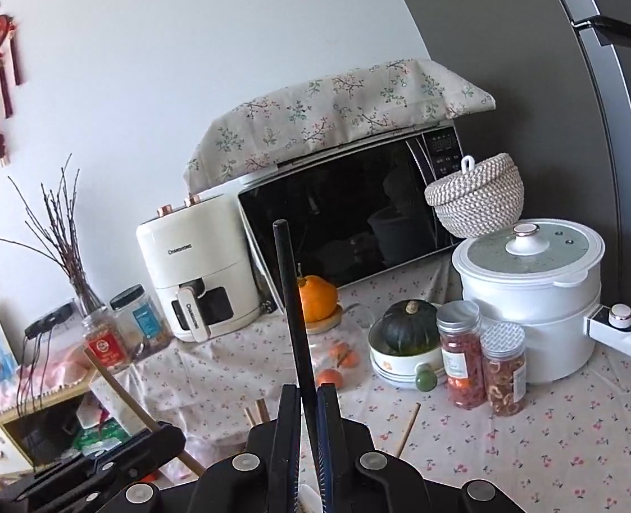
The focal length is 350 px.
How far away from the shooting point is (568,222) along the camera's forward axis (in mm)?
442

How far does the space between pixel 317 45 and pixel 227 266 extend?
657 mm

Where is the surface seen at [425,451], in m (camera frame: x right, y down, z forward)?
(0.143, 0.244, 0.375)

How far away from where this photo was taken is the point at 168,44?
0.78 meters

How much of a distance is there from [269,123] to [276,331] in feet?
1.37

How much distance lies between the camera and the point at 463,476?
1.041 ft

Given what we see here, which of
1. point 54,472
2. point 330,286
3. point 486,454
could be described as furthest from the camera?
point 330,286

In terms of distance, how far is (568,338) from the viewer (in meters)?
0.35

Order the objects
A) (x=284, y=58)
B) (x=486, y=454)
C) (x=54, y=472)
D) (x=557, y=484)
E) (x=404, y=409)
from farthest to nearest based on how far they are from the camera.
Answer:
(x=284, y=58) → (x=404, y=409) → (x=486, y=454) → (x=557, y=484) → (x=54, y=472)

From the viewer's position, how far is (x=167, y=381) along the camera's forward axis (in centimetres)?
68.8

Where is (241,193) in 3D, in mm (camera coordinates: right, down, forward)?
(-131, -115, 602)

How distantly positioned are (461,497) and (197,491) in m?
0.06

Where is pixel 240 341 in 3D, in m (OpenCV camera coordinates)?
(-0.162, 0.181, 0.715)

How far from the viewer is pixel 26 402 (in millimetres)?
685

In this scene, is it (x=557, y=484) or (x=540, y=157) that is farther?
(x=540, y=157)

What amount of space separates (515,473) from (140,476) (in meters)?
0.38

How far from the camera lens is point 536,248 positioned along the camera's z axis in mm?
400

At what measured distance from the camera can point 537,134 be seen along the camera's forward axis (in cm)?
58.8

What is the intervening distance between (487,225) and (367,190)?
0.23 meters

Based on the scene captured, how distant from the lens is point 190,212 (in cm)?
66.4

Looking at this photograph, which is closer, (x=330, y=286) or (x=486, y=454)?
(x=486, y=454)

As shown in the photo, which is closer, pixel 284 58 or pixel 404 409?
pixel 404 409

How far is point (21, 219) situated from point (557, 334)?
4.443 feet
